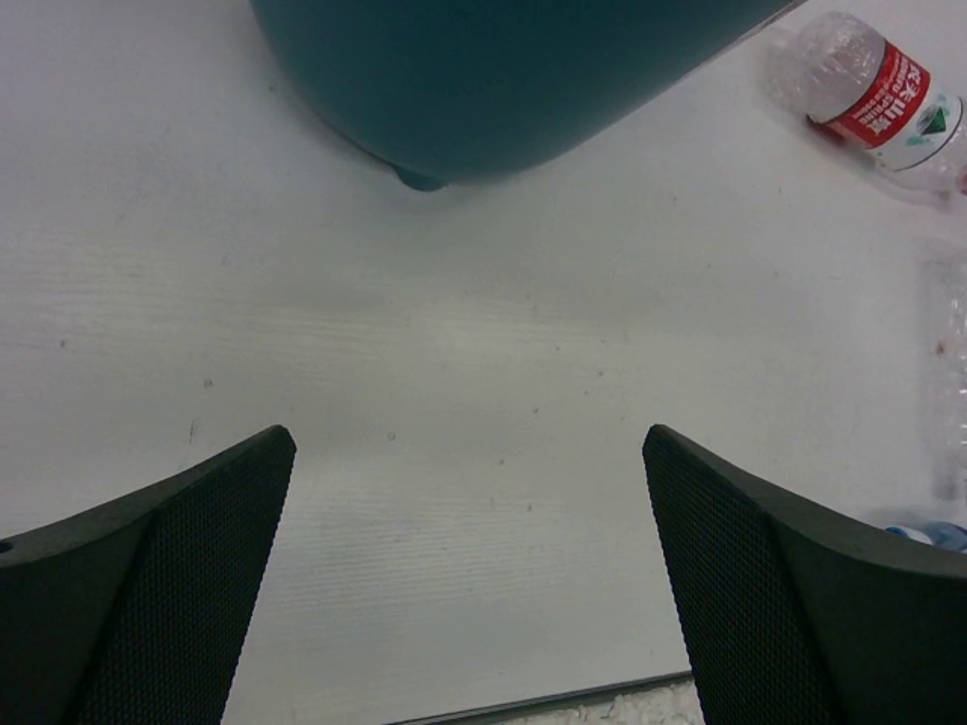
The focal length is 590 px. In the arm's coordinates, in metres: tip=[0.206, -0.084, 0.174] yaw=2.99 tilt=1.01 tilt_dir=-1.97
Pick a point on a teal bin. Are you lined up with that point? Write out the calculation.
Teal bin: pixel (455, 89)
Spot straight below the gripper: (349, 451)
Error right in the picture ~ 0.013 m
Error up in the picture ~ 0.129 m
Picture right, in the arm's axes = (cos(yaw), sin(yaw)) = (cos(2.99), sin(2.99)) = (-0.989, 0.151)
Picture up, in the arm's axes = (-sin(yaw), cos(yaw)) = (-0.151, -0.989)
Move = error right * picture right + error up * picture up = 0.013 * (-0.989, 0.151) + 0.129 * (-0.151, -0.989) = (-0.032, -0.126) m
Goal = tip + move = (0.206, -0.084) + (-0.032, -0.126) = (0.174, -0.210) m
Distance to move = sqrt((-0.032)**2 + (-0.126)**2) = 0.130 m
Lined up (within 0.02 m)? 0.130 >= 0.02, so no
